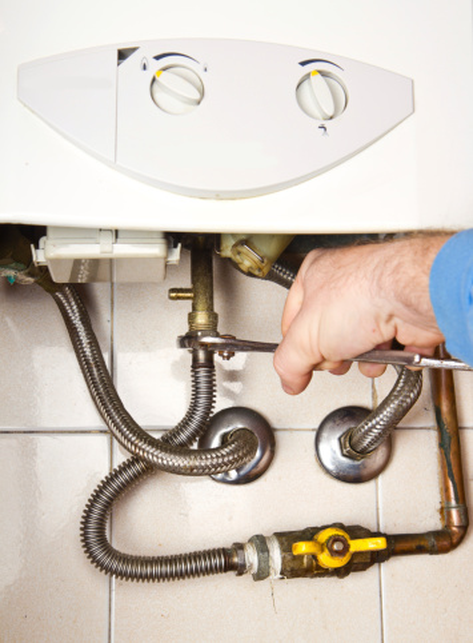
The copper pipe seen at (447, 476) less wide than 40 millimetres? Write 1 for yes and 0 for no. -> 1
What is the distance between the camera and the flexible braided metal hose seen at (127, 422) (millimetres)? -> ~673 millimetres
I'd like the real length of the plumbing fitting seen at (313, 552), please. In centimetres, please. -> ~10.8 centimetres
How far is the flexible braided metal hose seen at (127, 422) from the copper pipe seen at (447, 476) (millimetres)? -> ~270 millimetres
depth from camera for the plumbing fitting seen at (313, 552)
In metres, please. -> ~0.685 metres
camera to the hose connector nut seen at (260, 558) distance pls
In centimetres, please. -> ~69.3 centimetres
